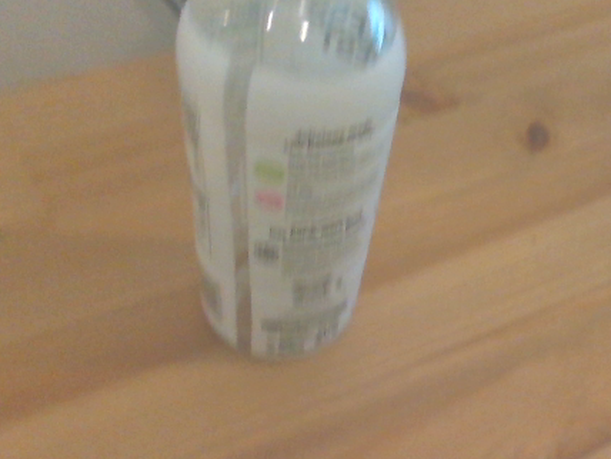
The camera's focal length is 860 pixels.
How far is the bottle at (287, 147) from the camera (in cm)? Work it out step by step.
Real size ≈ 5.7 cm
Edges: (186, 147), (390, 147)
Size in pixels = 390 − 186 = 204 px
Distance = focal length × real size ÷ size in pixels = 860 × 5.7 ÷ 204 = 24.0 cm
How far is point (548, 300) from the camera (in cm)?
36.7
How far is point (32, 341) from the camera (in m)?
0.316
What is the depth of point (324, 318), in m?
0.312
